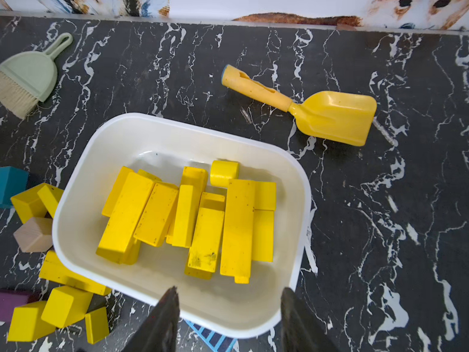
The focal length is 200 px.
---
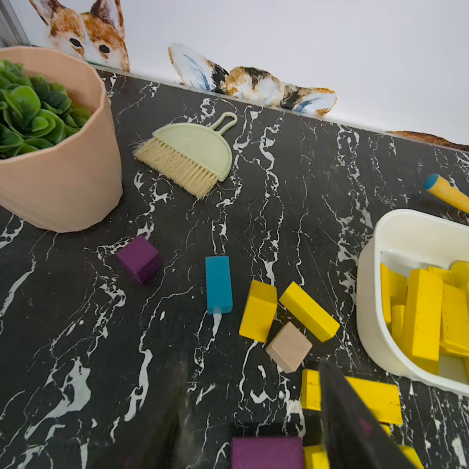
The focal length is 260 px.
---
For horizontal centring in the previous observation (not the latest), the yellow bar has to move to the right.
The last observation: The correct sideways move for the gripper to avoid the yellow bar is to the left.
